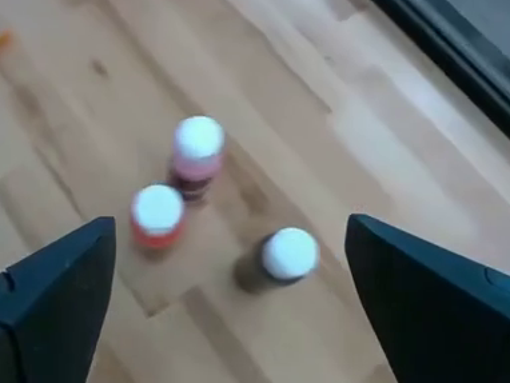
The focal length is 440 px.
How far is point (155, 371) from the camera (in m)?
0.301
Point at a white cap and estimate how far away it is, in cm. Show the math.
Position in the image: (290, 251)
Opposite edges: (271, 273), (310, 234)
Span in the image = sqrt((310 - 271)^2 + (273 - 234)^2) = 55 px
True span ≈ 3.1 cm
Depth = focal length * true span / span in the image = 440 * 3.1 / 55 = 24.8 cm
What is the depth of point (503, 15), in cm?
158.3
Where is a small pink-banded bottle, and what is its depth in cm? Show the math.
Position in the image: (198, 135)
Opposite edges: (173, 155), (220, 161)
Span in the image = sqrt((220 - 173)^2 + (161 - 155)^2) = 47 px
True span ≈ 3.0 cm
Depth = focal length * true span / span in the image = 440 * 3.0 / 47 = 28.1 cm
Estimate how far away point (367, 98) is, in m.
0.402
